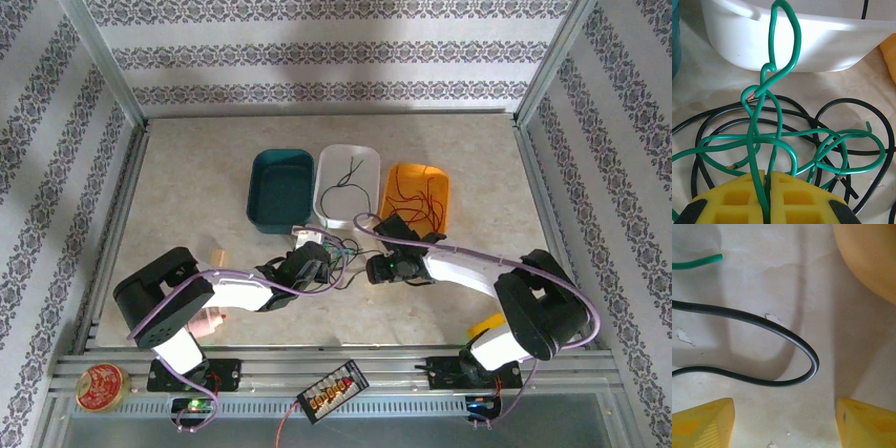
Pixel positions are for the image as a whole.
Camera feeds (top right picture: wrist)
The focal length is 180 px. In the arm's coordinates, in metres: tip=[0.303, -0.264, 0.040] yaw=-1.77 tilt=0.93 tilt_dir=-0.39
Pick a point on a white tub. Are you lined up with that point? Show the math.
White tub: at (816, 38)
Spot straight below the gripper: (756, 184)
Gap right in the picture ~ 0.022 m
Gap up in the picture ~ 0.078 m
Picture right, in the arm's axes = (cos(yaw), sin(yaw)) = (cos(-1.77), sin(-1.77)) = (-0.198, -0.980)
Picture up, in the arm's axes = (-sin(yaw), cos(yaw)) = (0.980, -0.198)
Move = gap right * picture right + gap up * picture up = 0.022 * (-0.198, -0.980) + 0.078 * (0.980, -0.198) = (0.072, -0.037) m
New position = tip + move = (0.303, -0.264) + (0.072, -0.037) = (0.375, -0.301) m
Length of the move = sqrt(0.072**2 + (-0.037)**2) = 0.081 m
Lined up (within 0.02 m)? 0.081 >= 0.02, so no
